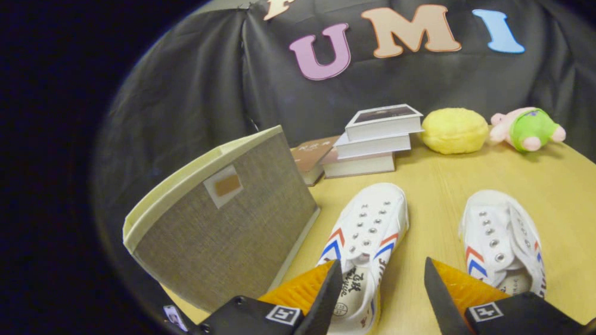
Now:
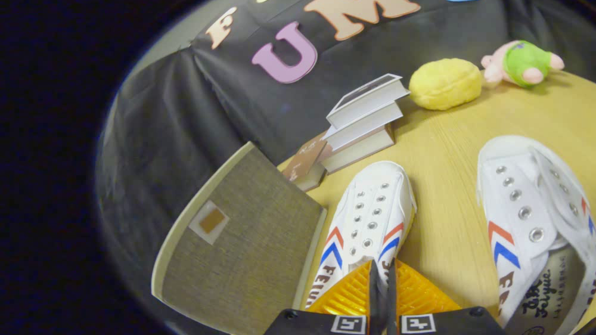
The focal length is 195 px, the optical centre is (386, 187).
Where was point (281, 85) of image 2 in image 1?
[303, 79]
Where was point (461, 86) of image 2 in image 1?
[468, 138]
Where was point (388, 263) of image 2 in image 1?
[385, 262]
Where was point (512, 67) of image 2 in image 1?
[517, 132]
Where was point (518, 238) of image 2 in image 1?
[487, 258]
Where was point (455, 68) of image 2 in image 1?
[469, 120]
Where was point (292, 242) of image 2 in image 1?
[285, 230]
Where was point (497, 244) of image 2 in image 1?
[472, 261]
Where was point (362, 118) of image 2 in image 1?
[377, 139]
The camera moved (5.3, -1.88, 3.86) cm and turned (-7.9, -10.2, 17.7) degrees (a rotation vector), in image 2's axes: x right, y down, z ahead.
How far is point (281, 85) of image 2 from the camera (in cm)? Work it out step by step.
Same point in image 1: (303, 79)
Lens distortion: too large to triangulate
Depth ≈ 70.5 cm
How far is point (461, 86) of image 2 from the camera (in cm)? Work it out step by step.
Same point in image 1: (468, 138)
Lens distortion: too large to triangulate
Depth ≈ 31.4 cm
